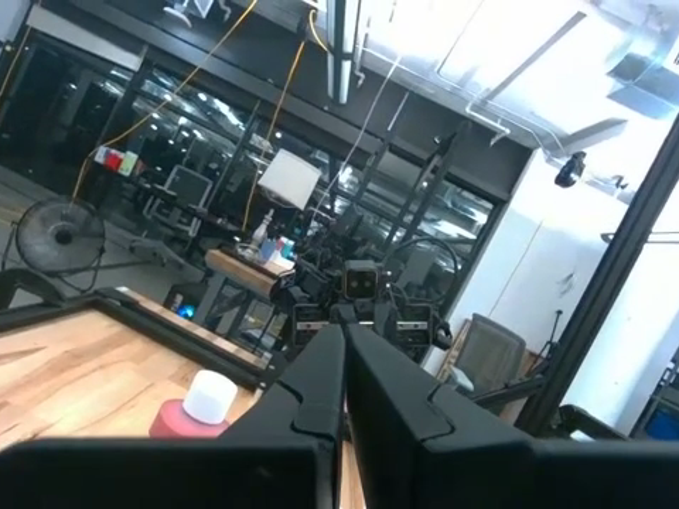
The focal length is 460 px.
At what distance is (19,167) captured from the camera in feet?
12.531

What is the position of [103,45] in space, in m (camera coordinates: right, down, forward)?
(-2.071, -1.836, 3.889)

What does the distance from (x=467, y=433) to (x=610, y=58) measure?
285.7 centimetres

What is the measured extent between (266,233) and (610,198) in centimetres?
293.5

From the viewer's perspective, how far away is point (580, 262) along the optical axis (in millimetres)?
3735

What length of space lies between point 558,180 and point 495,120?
2.255 feet

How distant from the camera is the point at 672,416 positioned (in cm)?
339.7

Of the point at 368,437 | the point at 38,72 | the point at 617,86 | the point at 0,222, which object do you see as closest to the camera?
the point at 368,437

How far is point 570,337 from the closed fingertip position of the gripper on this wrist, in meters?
0.714

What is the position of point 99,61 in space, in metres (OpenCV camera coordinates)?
(-2.102, -1.694, 3.874)

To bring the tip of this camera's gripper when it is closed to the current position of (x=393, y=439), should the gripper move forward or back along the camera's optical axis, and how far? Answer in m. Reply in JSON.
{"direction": "back", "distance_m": 0.040}

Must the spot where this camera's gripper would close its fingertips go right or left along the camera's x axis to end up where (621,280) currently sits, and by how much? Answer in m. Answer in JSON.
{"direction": "right", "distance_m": 0.424}

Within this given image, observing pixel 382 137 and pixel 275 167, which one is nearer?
pixel 275 167

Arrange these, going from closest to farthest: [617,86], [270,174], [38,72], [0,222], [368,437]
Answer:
[368,437]
[270,174]
[617,86]
[0,222]
[38,72]

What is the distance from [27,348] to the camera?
515 millimetres

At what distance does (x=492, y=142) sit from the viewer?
155.26 inches

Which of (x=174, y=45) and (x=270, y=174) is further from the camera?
(x=174, y=45)

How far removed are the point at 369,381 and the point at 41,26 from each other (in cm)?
506.6

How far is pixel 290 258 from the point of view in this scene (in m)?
2.357

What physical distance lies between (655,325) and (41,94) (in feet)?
17.179

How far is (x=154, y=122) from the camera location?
386.2 cm

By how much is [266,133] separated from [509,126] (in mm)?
2003

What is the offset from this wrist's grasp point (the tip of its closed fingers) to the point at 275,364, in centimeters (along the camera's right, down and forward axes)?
(-11.8, 17.5, 69.9)

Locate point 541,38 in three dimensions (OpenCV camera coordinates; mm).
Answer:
(1226, -1318, 2875)

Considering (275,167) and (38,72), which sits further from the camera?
(38,72)

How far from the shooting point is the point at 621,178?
3662 mm

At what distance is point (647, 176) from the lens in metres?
0.730
